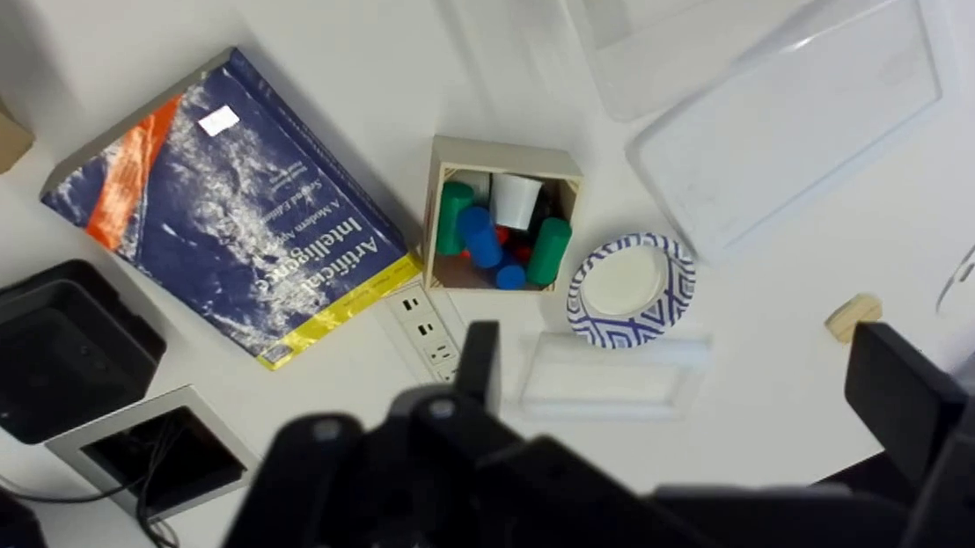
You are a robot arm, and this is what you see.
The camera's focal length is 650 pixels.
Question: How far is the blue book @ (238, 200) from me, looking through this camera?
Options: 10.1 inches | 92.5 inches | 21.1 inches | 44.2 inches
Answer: 21.1 inches

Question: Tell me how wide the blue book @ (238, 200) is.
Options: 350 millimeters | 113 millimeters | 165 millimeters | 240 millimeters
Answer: 240 millimeters

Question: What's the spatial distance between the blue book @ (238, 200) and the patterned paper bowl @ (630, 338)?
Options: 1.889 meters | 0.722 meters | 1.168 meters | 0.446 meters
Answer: 0.446 meters

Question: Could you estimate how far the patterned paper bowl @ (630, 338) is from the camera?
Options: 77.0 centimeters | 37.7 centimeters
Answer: 77.0 centimeters

